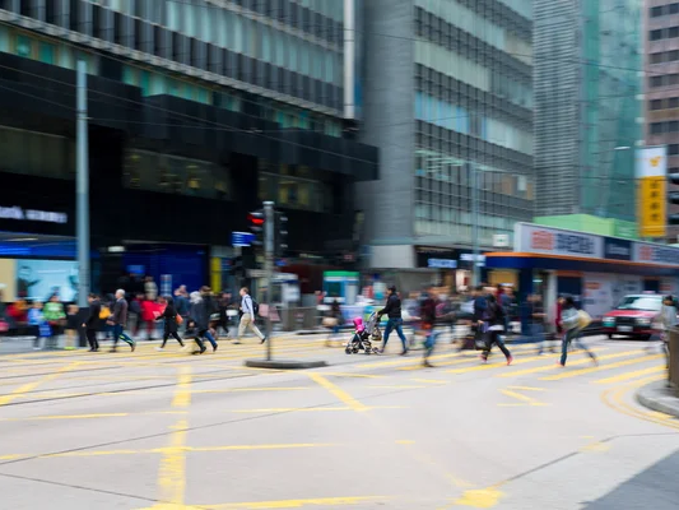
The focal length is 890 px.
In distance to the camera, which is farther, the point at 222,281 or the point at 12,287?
the point at 222,281

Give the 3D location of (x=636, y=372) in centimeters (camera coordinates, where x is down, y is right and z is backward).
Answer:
(225, 567, -1702)

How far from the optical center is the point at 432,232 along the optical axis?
52.9 metres

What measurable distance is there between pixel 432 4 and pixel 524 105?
14.0 metres

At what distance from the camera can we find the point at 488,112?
5954 centimetres

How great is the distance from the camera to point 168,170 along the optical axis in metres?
37.7

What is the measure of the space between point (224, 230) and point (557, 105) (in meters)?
39.9

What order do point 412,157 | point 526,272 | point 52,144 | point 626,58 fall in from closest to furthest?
point 526,272 → point 52,144 → point 412,157 → point 626,58

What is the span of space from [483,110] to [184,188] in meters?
27.1

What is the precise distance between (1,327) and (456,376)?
14468 mm

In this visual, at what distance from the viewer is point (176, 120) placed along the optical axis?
34.9m

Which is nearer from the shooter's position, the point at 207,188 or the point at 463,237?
the point at 207,188

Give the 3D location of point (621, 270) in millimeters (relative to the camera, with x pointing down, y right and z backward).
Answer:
(609, 10778, -34102)

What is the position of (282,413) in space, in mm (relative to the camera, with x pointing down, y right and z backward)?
(1869, -676, -10492)

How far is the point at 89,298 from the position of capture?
23.8 meters

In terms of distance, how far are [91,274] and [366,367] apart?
18.3m

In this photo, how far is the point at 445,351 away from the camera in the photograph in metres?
22.2

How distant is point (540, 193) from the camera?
71.6 m

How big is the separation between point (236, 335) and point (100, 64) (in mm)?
12549

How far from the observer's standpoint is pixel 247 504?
594cm

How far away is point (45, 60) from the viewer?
103ft

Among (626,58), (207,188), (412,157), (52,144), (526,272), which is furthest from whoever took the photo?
(626,58)
